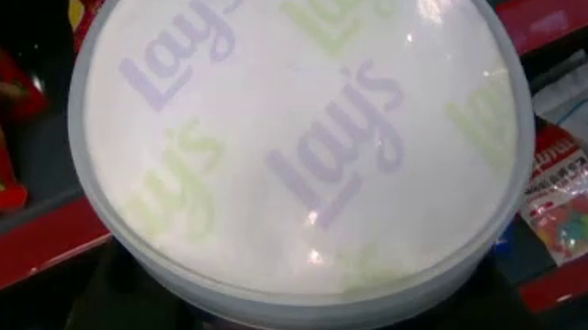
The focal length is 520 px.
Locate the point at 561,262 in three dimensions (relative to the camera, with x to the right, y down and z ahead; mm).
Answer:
(326, 120, 667)

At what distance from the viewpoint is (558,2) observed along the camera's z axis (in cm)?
37.7

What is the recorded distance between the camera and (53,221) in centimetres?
39.4

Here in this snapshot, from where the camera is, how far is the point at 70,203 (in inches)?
15.36

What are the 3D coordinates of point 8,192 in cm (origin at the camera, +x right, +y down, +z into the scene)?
(-23.6, 2.3, 40.5)

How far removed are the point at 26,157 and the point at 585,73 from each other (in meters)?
0.746

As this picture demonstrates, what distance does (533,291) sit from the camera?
66.9cm

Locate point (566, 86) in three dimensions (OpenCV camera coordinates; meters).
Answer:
(0.383, -0.112, 0.767)

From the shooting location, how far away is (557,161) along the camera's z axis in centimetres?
71.0

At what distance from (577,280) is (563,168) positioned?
0.140 metres

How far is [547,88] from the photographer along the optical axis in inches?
30.20

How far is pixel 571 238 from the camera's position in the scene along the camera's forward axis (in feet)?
2.213

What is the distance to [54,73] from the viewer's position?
1.814 ft

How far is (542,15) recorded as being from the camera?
378 mm
